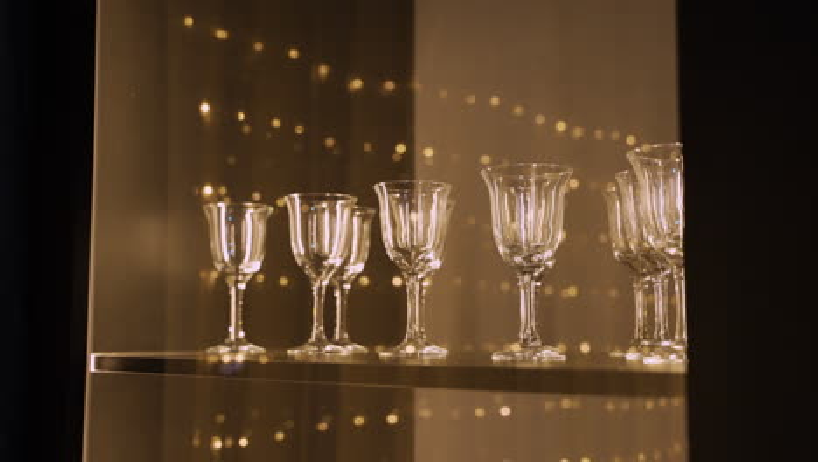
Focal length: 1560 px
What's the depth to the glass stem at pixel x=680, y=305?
1178mm or so.
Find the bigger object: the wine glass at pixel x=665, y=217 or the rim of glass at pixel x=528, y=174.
It's the wine glass.
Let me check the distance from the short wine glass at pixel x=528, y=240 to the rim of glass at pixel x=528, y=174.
Roughly 52mm in a straight line.
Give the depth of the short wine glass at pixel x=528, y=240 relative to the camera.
Estimated at 1181mm.
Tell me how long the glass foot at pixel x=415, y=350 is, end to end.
around 56mm
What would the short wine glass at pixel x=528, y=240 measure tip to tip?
Approximately 149mm.
